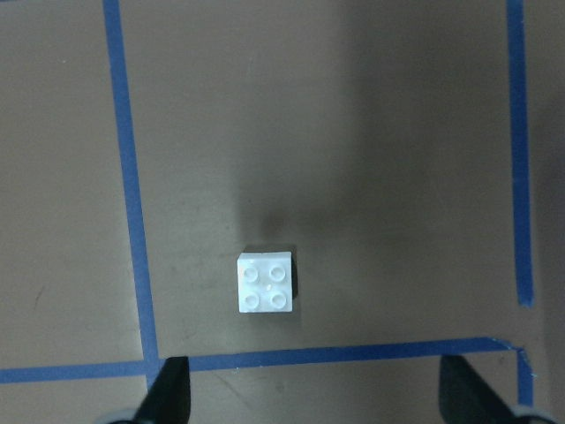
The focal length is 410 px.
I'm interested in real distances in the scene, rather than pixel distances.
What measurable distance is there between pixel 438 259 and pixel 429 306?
31 mm

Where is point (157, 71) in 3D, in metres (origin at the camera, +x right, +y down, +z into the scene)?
(-0.077, -0.087, 0.249)

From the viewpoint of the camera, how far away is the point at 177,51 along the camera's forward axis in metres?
0.248

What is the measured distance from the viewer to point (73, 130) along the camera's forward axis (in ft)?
0.836

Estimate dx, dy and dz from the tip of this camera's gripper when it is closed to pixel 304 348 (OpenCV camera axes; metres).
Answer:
(0.000, 0.030, 0.105)

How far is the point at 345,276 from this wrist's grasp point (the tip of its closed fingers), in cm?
10.3

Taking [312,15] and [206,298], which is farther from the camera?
[206,298]

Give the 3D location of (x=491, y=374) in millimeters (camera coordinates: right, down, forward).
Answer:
(132, 102, 261)

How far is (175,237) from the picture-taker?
26.0 cm

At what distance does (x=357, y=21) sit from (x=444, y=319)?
19.0 cm

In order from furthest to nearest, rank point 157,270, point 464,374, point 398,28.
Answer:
1. point 157,270
2. point 398,28
3. point 464,374

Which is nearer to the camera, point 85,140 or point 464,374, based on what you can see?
point 464,374

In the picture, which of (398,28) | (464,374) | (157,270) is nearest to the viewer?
(464,374)

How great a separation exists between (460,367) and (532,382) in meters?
0.173

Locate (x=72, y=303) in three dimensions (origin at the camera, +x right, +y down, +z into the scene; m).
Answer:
(-0.138, 0.058, 0.267)

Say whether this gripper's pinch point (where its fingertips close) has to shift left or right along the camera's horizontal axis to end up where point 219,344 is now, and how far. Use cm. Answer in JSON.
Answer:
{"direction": "left", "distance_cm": 5.5}

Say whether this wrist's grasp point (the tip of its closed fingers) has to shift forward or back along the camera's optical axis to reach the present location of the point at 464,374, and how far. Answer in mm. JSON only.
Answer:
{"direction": "back", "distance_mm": 31}

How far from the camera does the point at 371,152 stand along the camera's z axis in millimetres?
250

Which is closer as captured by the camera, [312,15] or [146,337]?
[312,15]

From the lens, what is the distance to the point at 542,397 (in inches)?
10.29

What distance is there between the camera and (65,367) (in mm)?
271

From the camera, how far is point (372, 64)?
0.802ft

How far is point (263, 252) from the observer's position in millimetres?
259

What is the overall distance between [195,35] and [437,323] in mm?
232

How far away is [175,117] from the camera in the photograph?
25.2cm

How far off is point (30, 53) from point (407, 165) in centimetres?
24.1

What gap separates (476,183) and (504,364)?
11.7 cm
